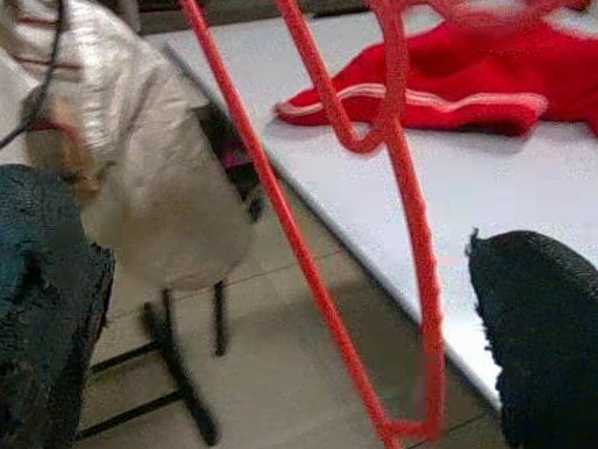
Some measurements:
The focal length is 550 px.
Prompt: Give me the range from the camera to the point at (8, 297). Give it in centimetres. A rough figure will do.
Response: 6

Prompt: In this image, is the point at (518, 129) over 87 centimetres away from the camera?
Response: nope

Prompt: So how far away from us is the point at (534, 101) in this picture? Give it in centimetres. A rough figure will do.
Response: 58

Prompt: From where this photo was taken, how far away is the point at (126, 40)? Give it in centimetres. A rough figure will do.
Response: 68

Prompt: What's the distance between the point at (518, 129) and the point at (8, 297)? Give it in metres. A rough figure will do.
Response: 0.58

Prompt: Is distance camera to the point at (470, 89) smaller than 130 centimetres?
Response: yep

